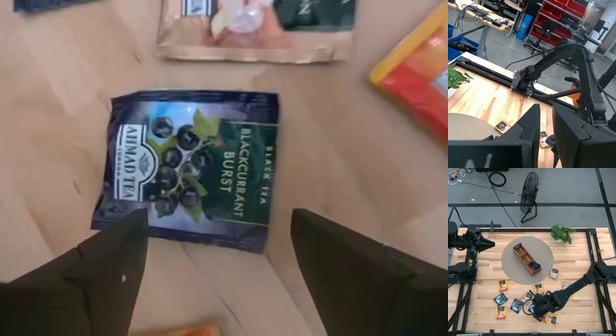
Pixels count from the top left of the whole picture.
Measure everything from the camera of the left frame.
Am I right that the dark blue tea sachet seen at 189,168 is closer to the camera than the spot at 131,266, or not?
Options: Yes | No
No
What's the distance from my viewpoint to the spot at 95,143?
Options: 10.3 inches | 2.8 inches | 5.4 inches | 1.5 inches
5.4 inches
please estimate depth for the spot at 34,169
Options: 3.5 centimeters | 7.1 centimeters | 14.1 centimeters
14.1 centimeters
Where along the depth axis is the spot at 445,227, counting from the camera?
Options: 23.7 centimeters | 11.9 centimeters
11.9 centimeters
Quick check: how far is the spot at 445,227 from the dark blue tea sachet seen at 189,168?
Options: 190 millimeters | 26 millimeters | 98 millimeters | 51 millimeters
98 millimeters
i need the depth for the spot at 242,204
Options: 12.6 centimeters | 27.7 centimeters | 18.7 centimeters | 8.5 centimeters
12.6 centimeters
